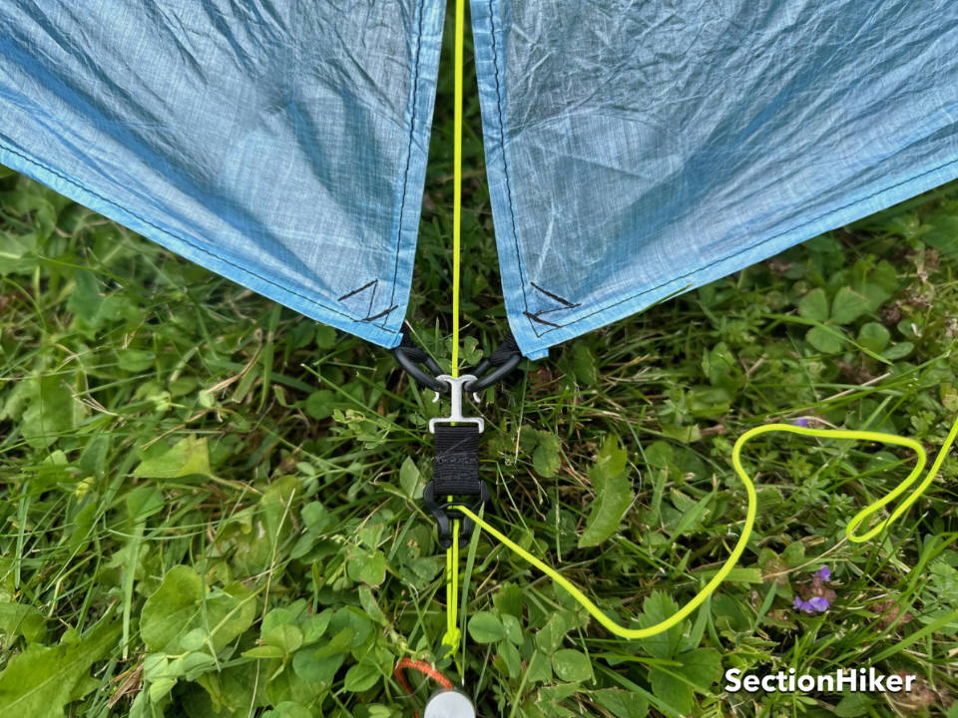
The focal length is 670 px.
(1) Estimate the distance from the camera to the metal snap hook.
Solution: 0.288 m.
(2) Length of the straight line joining the metal snap hook at 456,403 and the black plastic cord adjuster at 450,514?
Solution: 0.050 m.
(3) Checking: how far is the black plastic cord adjuster from my camera right now?
Solution: 0.295 m.
